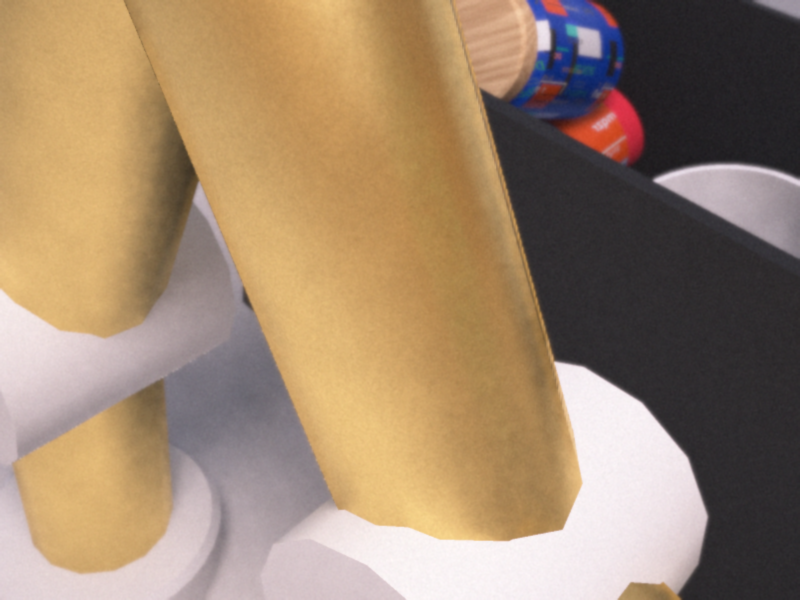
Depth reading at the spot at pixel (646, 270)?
approx. 0.315 m
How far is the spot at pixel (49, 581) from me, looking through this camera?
approx. 0.352 m
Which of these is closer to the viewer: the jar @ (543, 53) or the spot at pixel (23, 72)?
the spot at pixel (23, 72)
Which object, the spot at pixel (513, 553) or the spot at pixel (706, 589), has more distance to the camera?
the spot at pixel (706, 589)
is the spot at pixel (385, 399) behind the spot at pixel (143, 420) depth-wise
no
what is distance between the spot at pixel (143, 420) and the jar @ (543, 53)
approx. 0.268 m
